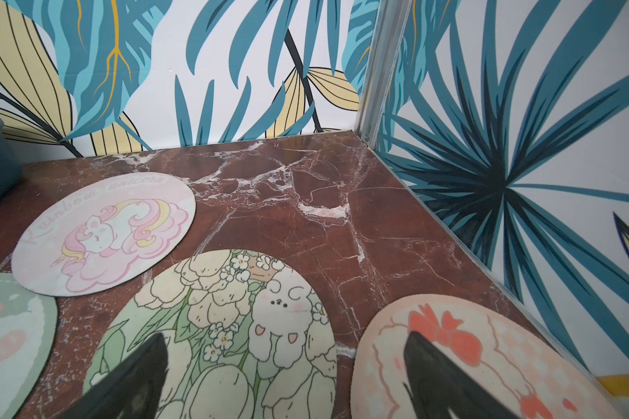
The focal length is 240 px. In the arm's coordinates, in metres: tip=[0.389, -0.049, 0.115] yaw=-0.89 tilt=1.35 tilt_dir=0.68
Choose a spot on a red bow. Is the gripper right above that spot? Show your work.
Red bow: at (467, 346)
Where the gripper would land: (282, 413)
Gap right in the picture ≈ 0.146 m
Gap up in the picture ≈ 0.041 m
Picture right, in the arm's axes = (cos(yaw), sin(yaw)) = (cos(-0.89), sin(-0.89)) = (0.629, -0.777)
Picture up, in the arm's axes = (-sin(yaw), cos(yaw)) = (0.777, 0.629)
Move = gap right * picture right + gap up * picture up = 0.146 * (0.629, -0.777) + 0.041 * (0.777, 0.629) = (0.124, -0.088) m
New position = tip + move = (0.389, -0.049) + (0.124, -0.088) = (0.513, -0.137) m
Distance to move = sqrt(0.124^2 + (-0.088)^2) = 0.152 m
Lined up (within 0.02 m)? 0.152 >= 0.02, so no
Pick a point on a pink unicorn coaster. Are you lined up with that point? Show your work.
Pink unicorn coaster: at (105, 238)
Where the gripper would land: (282, 413)
Gap right in the picture ≈ -0.197 m
Gap up in the picture ≈ 0.138 m
Picture right, in the arm's axes = (cos(yaw), sin(yaw)) = (cos(-0.89), sin(-0.89)) = (0.629, -0.777)
Picture up, in the arm's axes = (-sin(yaw), cos(yaw)) = (0.777, 0.629)
Move = gap right * picture right + gap up * picture up = -0.197 * (0.629, -0.777) + 0.138 * (0.777, 0.629) = (-0.017, 0.240) m
New position = tip + move = (0.389, -0.049) + (-0.017, 0.240) = (0.372, 0.191) m
Distance to move = sqrt((-0.017)^2 + 0.240^2) = 0.241 m
Lined up (within 0.02 m)? 0.241 >= 0.02, so no
